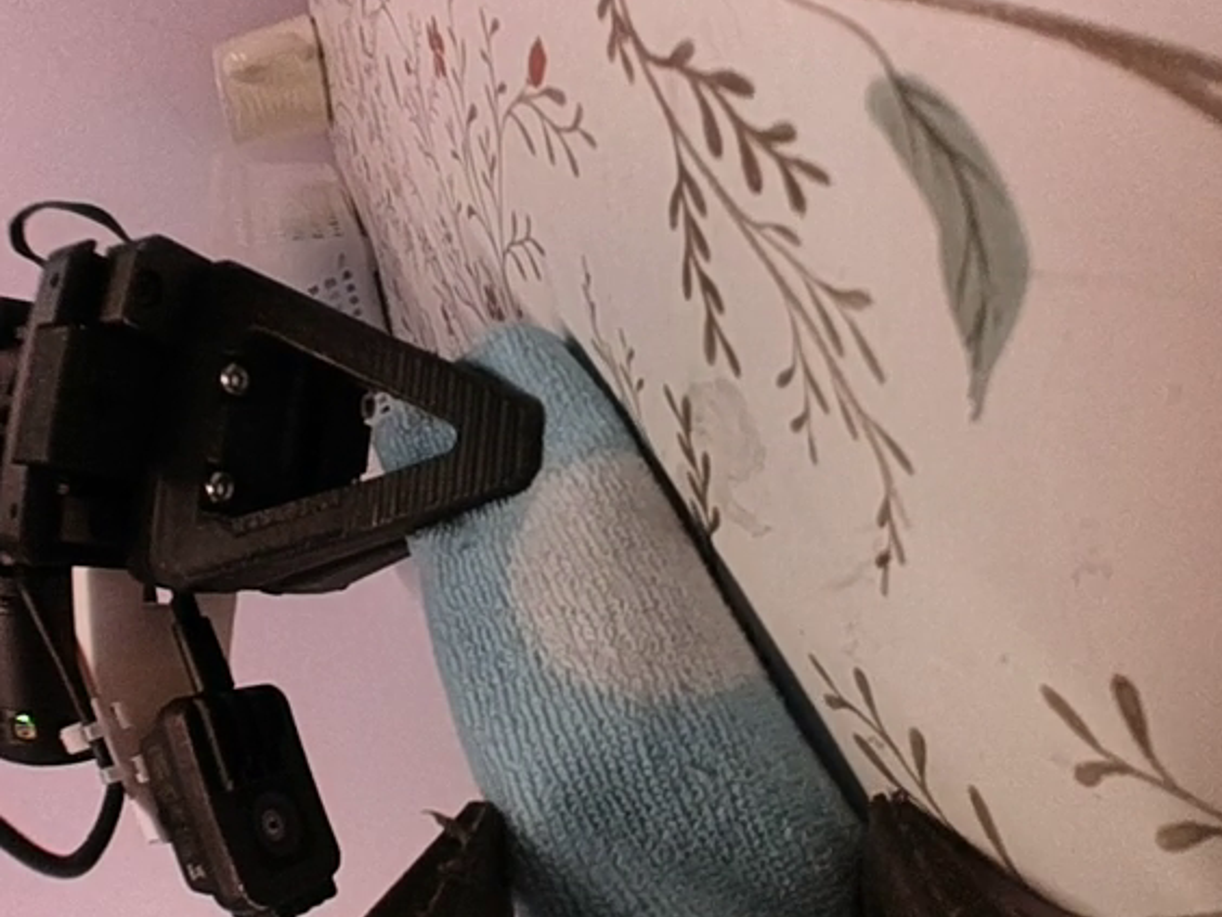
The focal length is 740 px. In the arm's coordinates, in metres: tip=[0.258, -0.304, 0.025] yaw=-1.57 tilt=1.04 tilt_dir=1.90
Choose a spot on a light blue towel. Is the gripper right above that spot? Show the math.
Light blue towel: at (685, 837)
Going straight down, the gripper lands at: (690, 837)
Error right in the image: about 0.002 m
Error up in the image: about 0.008 m
Image right, in the arm's axes = (cos(yaw), sin(yaw)) = (cos(-1.57), sin(-1.57)) = (0.001, -1.000)
Image up, in the arm's axes = (-sin(yaw), cos(yaw)) = (1.000, 0.001)
Move = error right * image right + error up * image up = 0.002 * (0.001, -1.000) + 0.008 * (1.000, 0.001) = (0.008, -0.002) m
Target = tip + move = (0.258, -0.304) + (0.008, -0.002) = (0.266, -0.306) m
Length of the move = sqrt(0.008^2 + (-0.002)^2) = 0.008 m
Lined up (within 0.02 m)? 0.008 < 0.02, so yes
